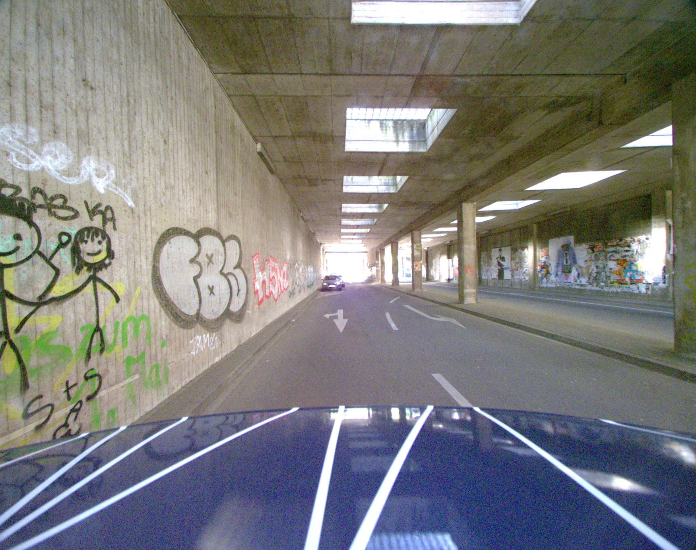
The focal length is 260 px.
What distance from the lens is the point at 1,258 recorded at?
1.60 metres

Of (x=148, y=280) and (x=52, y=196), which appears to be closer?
(x=52, y=196)

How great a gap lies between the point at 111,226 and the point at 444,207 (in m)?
12.3

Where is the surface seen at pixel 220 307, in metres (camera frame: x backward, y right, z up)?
(-4.58, -2.27, -0.58)

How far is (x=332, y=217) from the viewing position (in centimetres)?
1544

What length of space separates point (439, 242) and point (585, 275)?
59.4 ft

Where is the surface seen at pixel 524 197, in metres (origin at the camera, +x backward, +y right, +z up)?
(-12.11, 7.99, 3.51)

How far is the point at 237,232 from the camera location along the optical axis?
215 inches

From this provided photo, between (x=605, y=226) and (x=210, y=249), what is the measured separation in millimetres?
17762

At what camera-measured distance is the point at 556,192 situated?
11390 mm

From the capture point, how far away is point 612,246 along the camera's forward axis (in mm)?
13107

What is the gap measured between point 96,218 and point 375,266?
3491cm

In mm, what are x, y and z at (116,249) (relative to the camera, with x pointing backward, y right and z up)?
(-2454, -2232, 249)

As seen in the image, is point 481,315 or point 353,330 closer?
point 353,330

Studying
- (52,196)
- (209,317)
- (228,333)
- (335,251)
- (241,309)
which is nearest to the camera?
(52,196)

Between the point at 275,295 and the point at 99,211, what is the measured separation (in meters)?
6.43

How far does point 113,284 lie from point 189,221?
154 cm

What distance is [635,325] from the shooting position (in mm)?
7354

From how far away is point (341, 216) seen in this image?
15.4 meters

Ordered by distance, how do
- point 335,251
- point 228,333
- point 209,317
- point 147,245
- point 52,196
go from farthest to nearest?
point 335,251, point 228,333, point 209,317, point 147,245, point 52,196

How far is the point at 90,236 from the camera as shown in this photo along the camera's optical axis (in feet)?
7.18

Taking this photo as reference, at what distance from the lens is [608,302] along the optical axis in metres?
12.2
